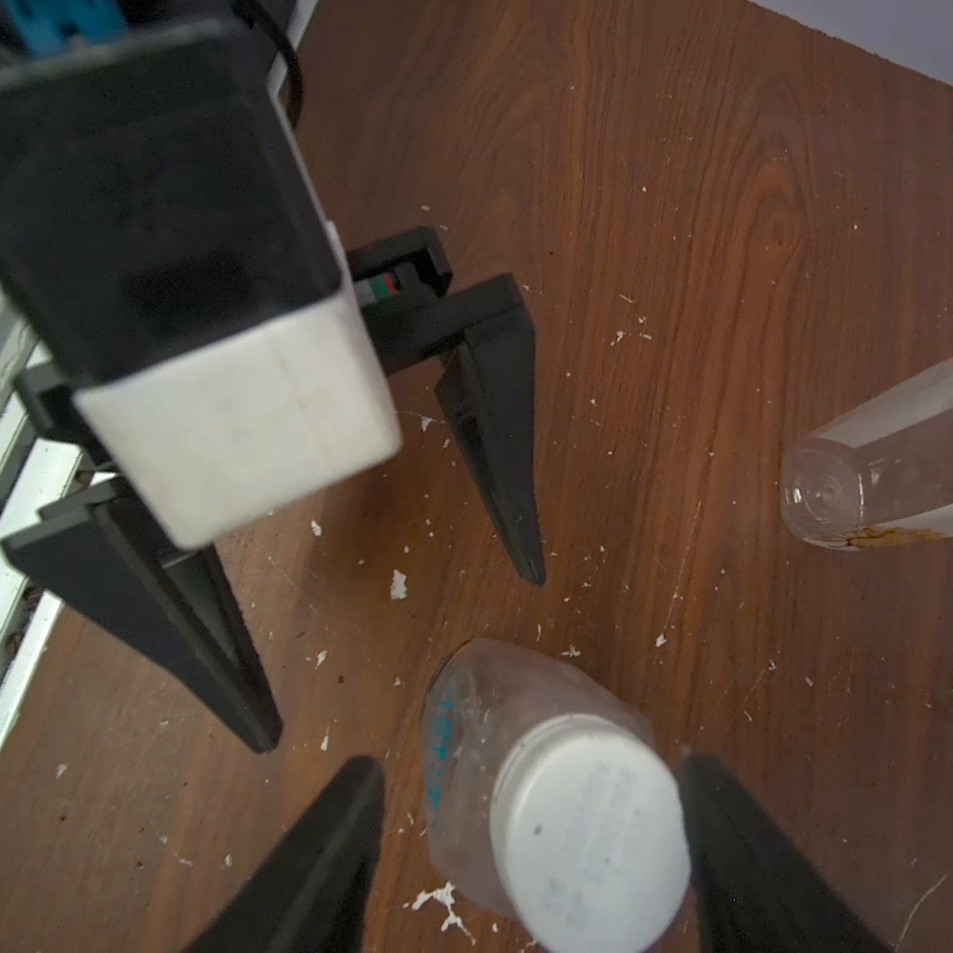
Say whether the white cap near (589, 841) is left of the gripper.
Nope.

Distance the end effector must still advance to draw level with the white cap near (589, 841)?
0.5 cm.

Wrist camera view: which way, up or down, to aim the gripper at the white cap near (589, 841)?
Down.

